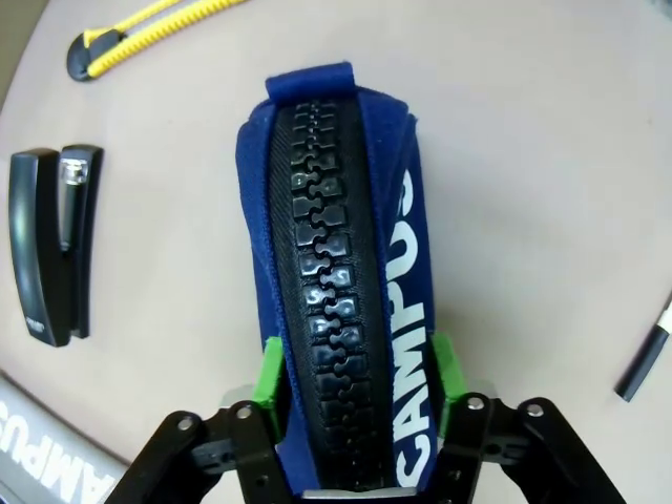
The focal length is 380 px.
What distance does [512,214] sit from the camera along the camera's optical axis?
0.18m

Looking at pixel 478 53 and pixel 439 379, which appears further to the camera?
pixel 478 53

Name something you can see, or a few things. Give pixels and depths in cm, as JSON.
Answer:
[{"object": "pouch", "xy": [336, 209], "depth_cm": 9.9}]

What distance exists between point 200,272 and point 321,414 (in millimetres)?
121

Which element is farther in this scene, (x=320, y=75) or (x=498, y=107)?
(x=498, y=107)

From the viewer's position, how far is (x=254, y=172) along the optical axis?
0.11m

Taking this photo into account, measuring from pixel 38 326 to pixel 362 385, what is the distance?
0.19m

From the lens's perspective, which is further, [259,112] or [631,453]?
[631,453]

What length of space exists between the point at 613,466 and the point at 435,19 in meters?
0.31

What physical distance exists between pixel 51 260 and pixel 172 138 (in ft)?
0.31

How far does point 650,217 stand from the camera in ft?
0.56

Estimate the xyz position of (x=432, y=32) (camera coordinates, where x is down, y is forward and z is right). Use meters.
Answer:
(-0.119, 0.171, 0.050)

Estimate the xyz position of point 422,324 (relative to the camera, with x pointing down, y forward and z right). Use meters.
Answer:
(0.029, 0.171, 0.039)

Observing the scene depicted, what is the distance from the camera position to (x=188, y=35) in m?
0.18

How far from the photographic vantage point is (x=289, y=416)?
129 millimetres

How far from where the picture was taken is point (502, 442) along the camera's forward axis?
3.52 inches

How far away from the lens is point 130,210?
0.19 metres

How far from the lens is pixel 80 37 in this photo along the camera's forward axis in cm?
17.3
